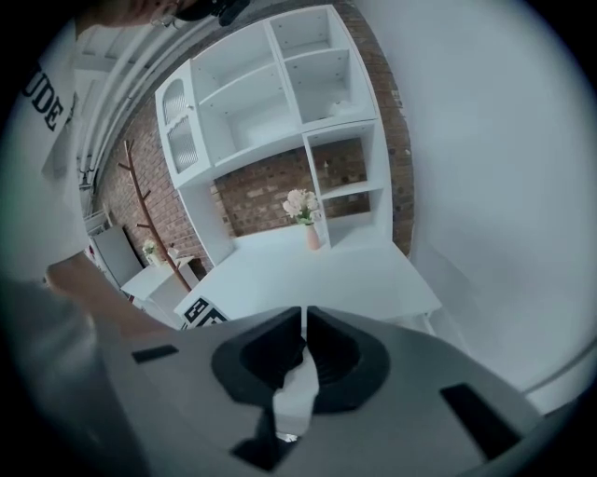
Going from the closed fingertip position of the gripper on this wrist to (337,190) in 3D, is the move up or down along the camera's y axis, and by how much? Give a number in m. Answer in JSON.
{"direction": "up", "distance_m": 0.263}

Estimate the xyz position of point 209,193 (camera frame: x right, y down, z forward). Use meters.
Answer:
(-0.625, -0.301, 0.803)

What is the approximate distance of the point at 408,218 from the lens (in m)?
0.835

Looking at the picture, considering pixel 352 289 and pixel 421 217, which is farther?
pixel 421 217

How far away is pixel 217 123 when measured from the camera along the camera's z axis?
530mm

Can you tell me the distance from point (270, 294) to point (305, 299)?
136mm

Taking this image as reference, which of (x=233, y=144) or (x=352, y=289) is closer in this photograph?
(x=352, y=289)

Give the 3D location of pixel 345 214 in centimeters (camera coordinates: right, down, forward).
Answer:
(25.6, -15.2, 85.6)

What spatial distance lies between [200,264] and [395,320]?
161.9cm

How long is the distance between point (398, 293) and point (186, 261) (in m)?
1.603

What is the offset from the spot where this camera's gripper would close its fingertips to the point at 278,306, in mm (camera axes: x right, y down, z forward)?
(-78, 165, 324)

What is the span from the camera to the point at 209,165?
1.643 feet

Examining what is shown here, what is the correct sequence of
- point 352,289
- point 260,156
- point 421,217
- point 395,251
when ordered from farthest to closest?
point 421,217 → point 260,156 → point 395,251 → point 352,289

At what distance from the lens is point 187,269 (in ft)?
3.554

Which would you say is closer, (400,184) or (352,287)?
(352,287)

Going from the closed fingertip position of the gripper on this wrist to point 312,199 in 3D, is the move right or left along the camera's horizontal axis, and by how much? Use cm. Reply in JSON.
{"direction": "right", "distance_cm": 4.0}

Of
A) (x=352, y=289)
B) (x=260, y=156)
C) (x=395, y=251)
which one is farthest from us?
(x=260, y=156)

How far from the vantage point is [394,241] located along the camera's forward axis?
921 millimetres

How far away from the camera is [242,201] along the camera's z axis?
90.5cm

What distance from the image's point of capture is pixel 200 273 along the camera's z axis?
1308mm

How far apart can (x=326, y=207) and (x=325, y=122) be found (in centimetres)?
49.3

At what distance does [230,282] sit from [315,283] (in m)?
0.406

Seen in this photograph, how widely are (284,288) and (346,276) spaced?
22.5 centimetres

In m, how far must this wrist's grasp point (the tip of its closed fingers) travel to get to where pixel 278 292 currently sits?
0.415

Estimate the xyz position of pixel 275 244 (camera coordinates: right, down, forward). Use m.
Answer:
(-0.177, 0.034, 0.853)

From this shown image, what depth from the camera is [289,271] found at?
1.908 feet

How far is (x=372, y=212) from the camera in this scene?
2.374ft
